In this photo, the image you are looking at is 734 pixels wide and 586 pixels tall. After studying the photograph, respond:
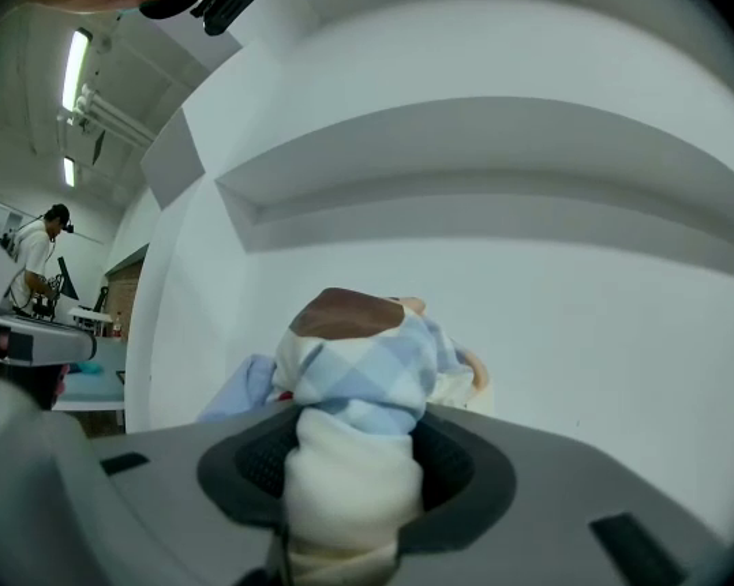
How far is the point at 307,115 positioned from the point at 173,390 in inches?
24.88

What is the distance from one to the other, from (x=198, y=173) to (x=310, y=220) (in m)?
0.339

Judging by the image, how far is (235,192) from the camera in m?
0.467

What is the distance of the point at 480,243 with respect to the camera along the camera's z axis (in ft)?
1.026

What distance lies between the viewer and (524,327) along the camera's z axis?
262 mm

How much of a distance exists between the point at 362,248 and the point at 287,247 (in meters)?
0.196

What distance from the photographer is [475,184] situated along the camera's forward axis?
1.105 feet

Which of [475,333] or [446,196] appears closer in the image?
[475,333]

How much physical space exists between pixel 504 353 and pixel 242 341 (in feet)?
1.782

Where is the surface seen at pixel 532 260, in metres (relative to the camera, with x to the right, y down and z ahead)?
(0.261, -0.052, 0.277)

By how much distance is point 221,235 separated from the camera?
44.5 cm

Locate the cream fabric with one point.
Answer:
(344, 479)

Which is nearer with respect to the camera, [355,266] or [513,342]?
[513,342]

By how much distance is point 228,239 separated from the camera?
0.463 m

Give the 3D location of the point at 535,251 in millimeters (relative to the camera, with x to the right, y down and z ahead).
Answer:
(269, -68, 277)

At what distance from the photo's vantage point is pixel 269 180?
463 mm

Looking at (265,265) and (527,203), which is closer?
(527,203)

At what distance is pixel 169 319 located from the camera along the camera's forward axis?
1.080 ft
